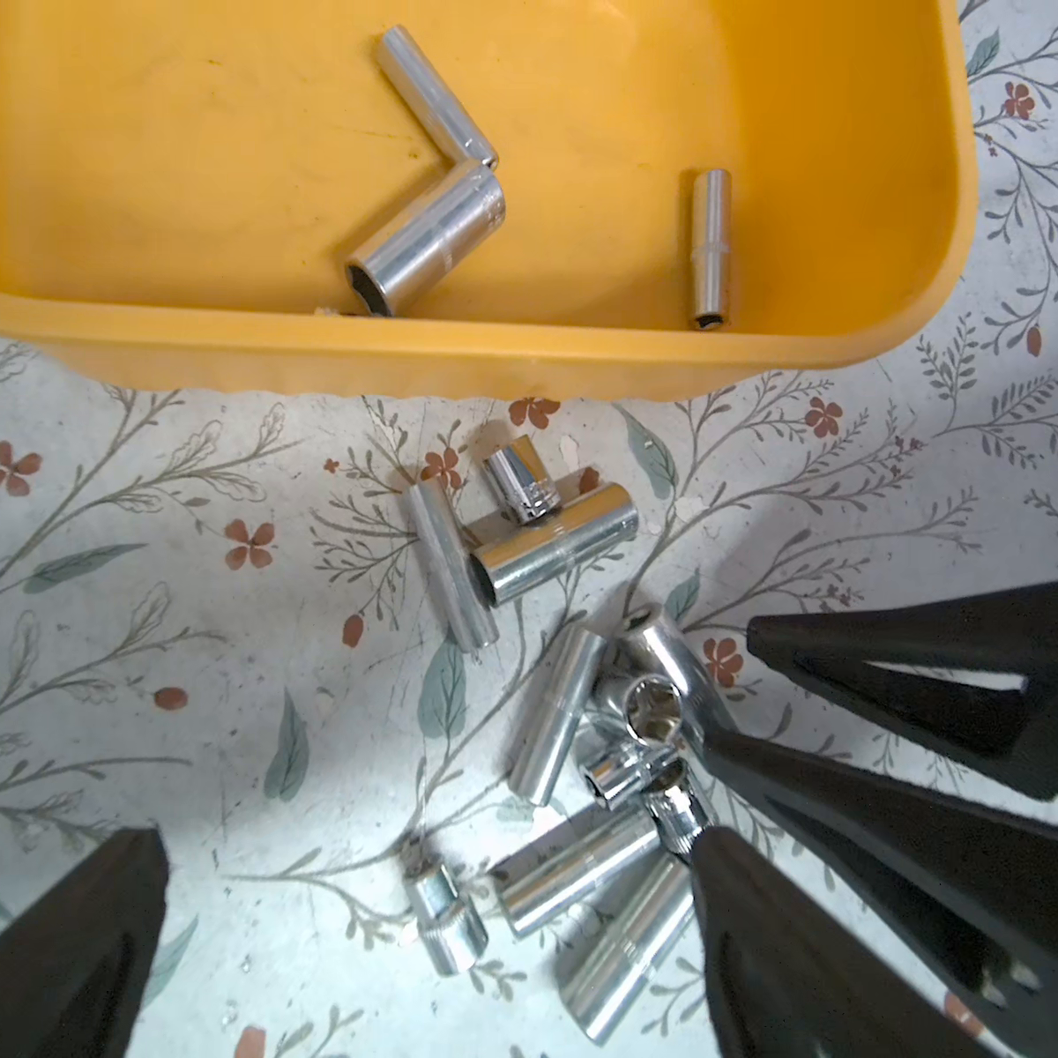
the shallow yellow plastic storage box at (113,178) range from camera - 16.2 centimeters.
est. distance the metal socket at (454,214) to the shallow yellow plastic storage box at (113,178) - 9.3 centimeters.
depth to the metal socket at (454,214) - 16.7 centimeters.
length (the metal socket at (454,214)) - 5.0 centimeters.
